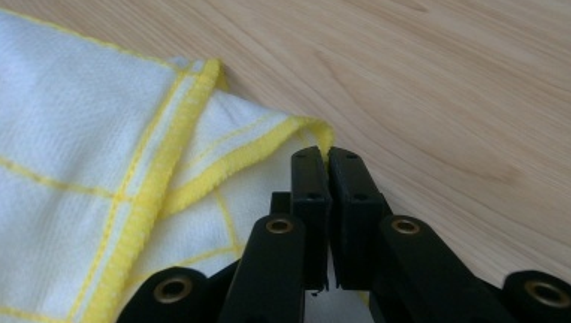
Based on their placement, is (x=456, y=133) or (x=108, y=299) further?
(x=456, y=133)

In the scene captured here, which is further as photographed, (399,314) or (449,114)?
(449,114)

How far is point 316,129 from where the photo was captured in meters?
0.12

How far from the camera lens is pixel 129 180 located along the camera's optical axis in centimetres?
10.3

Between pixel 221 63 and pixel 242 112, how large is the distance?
0.04 m

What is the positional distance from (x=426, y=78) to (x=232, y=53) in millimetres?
91

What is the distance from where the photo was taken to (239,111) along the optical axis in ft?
0.44

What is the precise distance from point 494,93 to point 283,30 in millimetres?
101

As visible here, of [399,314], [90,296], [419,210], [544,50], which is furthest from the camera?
[544,50]

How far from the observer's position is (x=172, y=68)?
135mm

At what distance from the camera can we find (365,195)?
0.08 m

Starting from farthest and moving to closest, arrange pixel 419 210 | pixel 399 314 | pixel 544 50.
1. pixel 544 50
2. pixel 419 210
3. pixel 399 314

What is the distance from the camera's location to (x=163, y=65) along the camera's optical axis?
5.35 inches

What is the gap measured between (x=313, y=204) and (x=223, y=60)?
105 mm

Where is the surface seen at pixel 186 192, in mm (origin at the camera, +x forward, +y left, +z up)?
(101, 31, -10)

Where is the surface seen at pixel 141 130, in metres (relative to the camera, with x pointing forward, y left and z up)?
(0.115, 0.051, 0.011)

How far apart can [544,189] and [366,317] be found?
0.08 metres

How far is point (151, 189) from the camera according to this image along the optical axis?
10.0cm

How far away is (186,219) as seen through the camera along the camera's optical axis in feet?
0.32

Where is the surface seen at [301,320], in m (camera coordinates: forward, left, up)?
(0.053, -0.003, -0.026)

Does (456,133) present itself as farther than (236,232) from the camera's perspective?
Yes

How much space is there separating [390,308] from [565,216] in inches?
3.47

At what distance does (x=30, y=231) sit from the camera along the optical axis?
0.314ft
